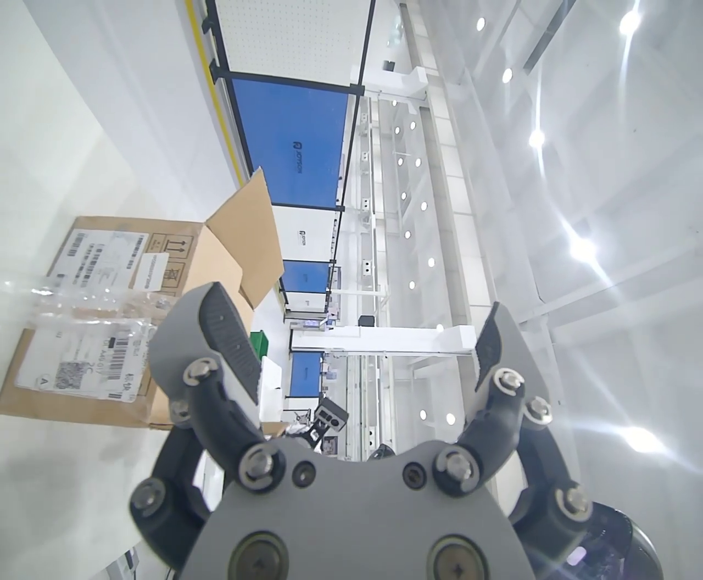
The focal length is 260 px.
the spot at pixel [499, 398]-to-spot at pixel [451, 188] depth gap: 554 cm
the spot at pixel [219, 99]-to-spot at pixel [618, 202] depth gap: 99 cm
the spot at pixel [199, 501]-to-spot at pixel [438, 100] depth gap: 604 cm
